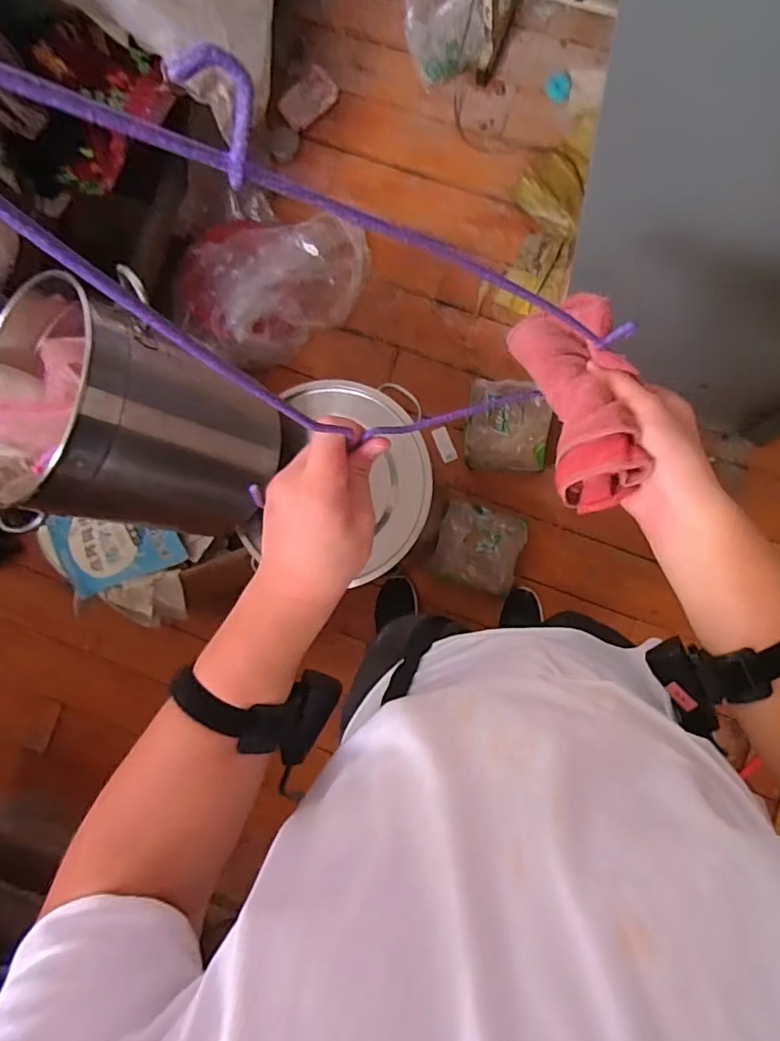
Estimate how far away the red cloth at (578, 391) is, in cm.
42.3
